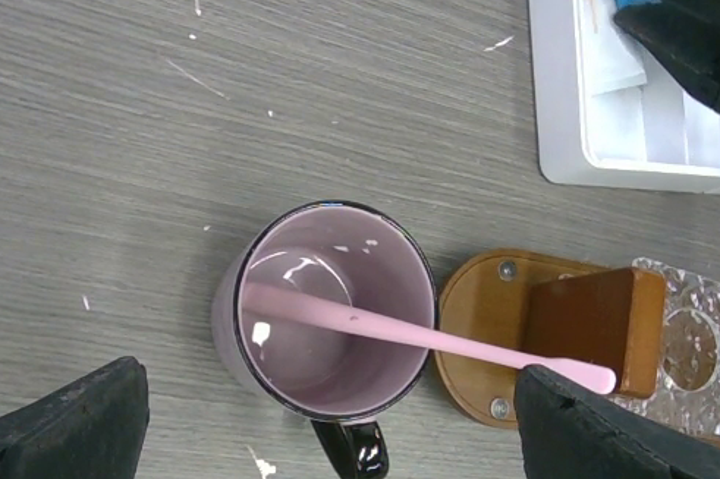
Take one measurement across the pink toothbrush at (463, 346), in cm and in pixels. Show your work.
True size ~ 17.0 cm
Edges: (243, 295), (615, 382)
Size in the image = sqrt((615 - 243)**2 + (382 - 295)**2) = 382 px
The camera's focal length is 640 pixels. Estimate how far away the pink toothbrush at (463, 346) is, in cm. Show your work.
Depth = focal length * true size / size in the image = 640 * 17.0 / 382 = 28.5 cm
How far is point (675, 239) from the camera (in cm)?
43.2
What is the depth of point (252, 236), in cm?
33.4
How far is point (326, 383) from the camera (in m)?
0.29
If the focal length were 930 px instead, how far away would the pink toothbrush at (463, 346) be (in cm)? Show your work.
Depth = focal length * true size / size in the image = 930 * 17.0 / 382 = 41.4 cm
